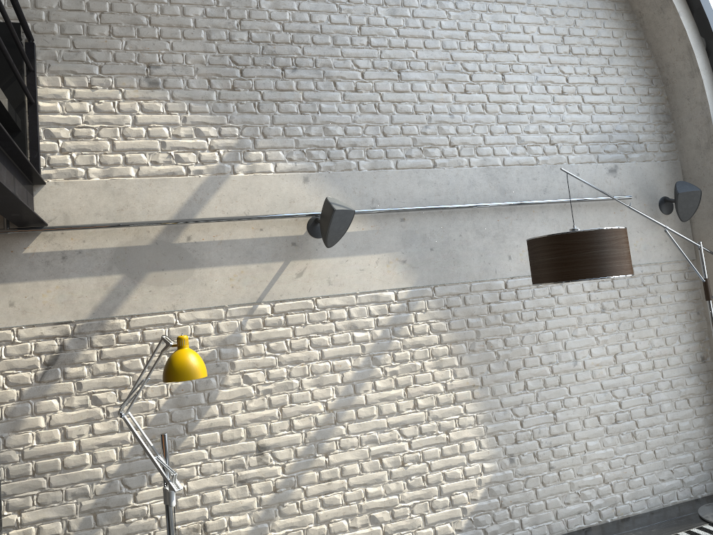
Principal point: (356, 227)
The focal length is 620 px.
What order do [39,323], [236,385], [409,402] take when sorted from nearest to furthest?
[39,323] → [236,385] → [409,402]

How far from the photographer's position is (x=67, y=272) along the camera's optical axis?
3.37 metres

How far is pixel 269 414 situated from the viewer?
361 centimetres

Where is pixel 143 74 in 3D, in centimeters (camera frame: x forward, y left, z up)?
(365, 126, 91)

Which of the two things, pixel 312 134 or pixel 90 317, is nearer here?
pixel 90 317

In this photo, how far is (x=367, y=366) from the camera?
384 centimetres

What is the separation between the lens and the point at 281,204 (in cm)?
381

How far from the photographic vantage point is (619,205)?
463 cm

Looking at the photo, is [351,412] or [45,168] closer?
[45,168]

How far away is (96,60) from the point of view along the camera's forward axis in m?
3.58

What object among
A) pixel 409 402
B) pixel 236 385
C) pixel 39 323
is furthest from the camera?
pixel 409 402

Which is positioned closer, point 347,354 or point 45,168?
point 45,168

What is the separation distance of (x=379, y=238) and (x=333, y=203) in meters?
0.51

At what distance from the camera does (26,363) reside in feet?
10.7

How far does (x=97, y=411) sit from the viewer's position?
3324 mm

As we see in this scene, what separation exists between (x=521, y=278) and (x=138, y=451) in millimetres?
2652

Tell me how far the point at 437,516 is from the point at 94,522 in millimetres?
1996

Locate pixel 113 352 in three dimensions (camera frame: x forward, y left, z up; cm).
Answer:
(339, 134, -69)

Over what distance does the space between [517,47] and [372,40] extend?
3.73 feet

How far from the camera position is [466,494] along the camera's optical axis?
3934mm

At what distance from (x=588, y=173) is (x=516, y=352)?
146cm

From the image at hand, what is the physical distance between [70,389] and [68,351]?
0.20m

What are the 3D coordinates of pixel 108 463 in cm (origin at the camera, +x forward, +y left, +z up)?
(331, 133, -127)
